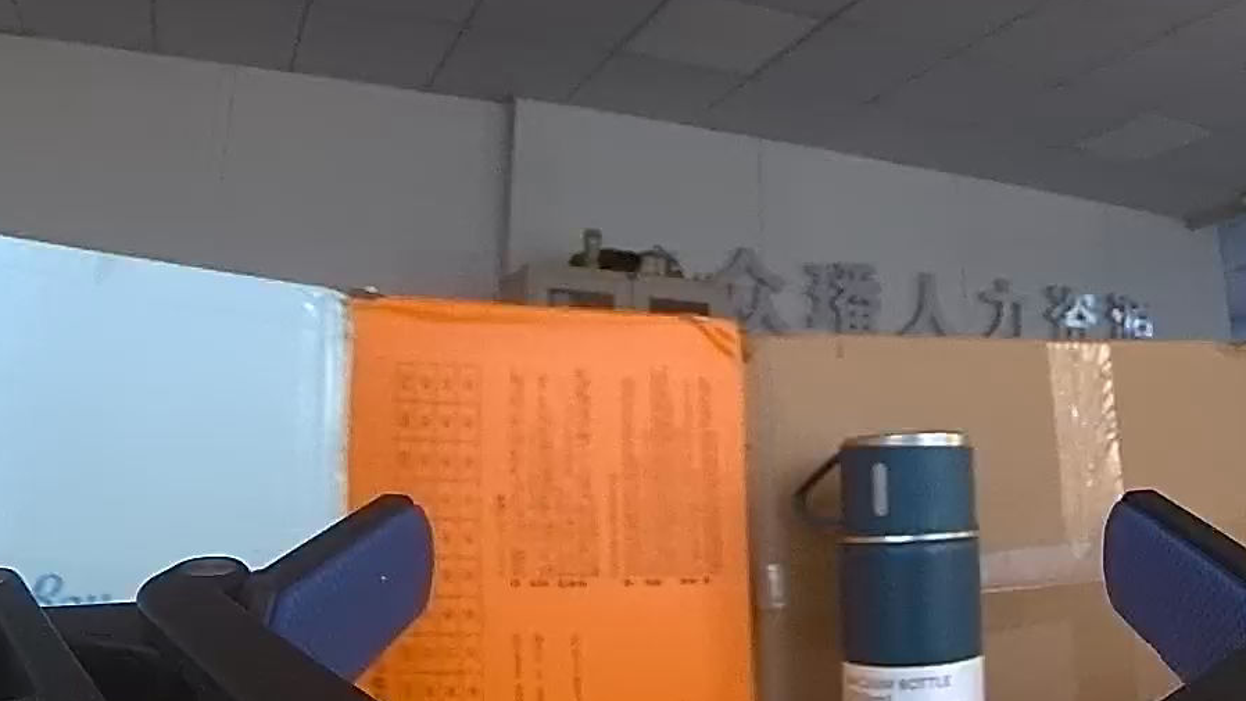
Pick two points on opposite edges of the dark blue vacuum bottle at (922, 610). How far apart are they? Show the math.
Physical size ≈ 6.5 cm
Edges: (838, 612), (981, 609)
Size in pixels = √((981 - 838)² + (612 - 609)²) = 143 px
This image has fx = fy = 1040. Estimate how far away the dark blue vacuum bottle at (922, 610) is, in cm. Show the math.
Distance from the camera = focal length × physical size / size in pixels = 1040 × 6.5 / 143 = 47.3 cm
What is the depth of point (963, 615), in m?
0.440
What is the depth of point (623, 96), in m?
4.211
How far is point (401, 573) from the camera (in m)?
0.120
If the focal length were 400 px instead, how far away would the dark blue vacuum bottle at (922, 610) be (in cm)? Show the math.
Distance from the camera = focal length × physical size / size in pixels = 400 × 6.5 / 143 = 18.2 cm
